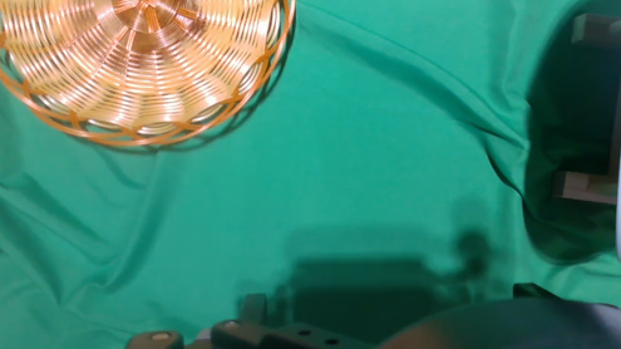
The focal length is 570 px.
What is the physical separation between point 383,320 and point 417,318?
0.083ft

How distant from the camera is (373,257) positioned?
0.426 metres

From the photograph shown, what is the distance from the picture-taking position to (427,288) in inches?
16.83

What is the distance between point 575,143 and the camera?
0.425 meters

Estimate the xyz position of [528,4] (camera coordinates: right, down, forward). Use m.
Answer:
(0.160, -0.125, 0.422)

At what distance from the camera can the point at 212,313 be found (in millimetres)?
423

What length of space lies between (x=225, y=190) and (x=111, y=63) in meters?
0.124

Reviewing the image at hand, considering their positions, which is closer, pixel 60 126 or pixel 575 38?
pixel 60 126

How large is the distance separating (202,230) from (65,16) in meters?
0.184

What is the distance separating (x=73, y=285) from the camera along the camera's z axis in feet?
1.373

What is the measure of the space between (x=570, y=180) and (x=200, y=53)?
0.282 meters

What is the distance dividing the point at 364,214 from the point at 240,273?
0.336 feet

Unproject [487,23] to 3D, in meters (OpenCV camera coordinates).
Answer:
(0.130, -0.111, 0.421)

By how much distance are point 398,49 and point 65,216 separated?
27.5 cm

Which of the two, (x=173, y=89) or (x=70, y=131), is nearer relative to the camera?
(x=70, y=131)

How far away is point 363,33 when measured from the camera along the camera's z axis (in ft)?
1.373

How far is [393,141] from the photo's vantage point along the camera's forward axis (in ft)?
1.387

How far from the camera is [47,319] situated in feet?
1.377

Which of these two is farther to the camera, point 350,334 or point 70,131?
point 350,334

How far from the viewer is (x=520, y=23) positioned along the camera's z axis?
422 millimetres

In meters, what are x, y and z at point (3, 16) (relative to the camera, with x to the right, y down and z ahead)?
(-0.215, -0.110, 0.388)
